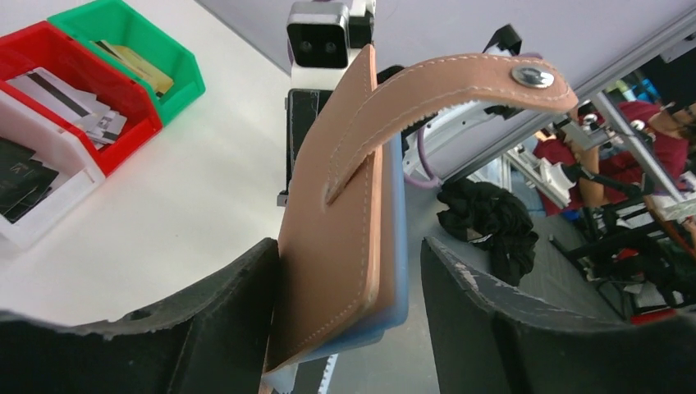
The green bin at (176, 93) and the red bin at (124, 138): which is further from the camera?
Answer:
The green bin
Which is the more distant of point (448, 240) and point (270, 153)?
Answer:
Point (448, 240)
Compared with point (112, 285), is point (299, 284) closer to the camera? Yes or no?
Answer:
Yes
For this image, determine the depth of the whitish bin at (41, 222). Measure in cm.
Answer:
39.0 cm
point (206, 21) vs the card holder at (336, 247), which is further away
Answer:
Point (206, 21)
